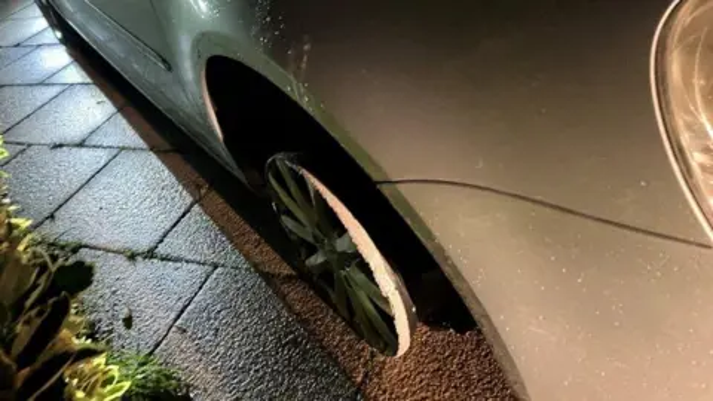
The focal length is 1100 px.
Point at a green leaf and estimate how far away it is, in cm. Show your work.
Location: (45, 331)
Edge pixels: (21, 369), (69, 297)
Apparent span = sqrt((69 - 21)**2 + (369 - 297)**2) = 87 px
Actual span ~ 12.1 cm
Distance from the camera = focal length * actual span / apparent span = 1100 * 12.1 / 87 = 153.0 cm
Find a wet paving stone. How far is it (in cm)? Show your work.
Location: (124, 205)
Edge pixels: (46, 235), (195, 178)
Apparent span = sqrt((195 - 46)**2 + (235 - 178)**2) = 160 px
Actual span ~ 35.4 cm
Distance from the camera = focal length * actual span / apparent span = 1100 * 35.4 / 160 = 243.4 cm
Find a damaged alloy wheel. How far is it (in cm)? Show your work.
Location: (340, 257)
Edge pixels: (272, 158), (406, 349)
Apparent span = sqrt((406 - 272)**2 + (349 - 158)**2) = 233 px
Actual span ~ 37.7 cm
Distance from the camera = focal length * actual span / apparent span = 1100 * 37.7 / 233 = 178.0 cm
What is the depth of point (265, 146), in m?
1.946
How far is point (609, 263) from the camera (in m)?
1.249
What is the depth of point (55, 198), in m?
2.594
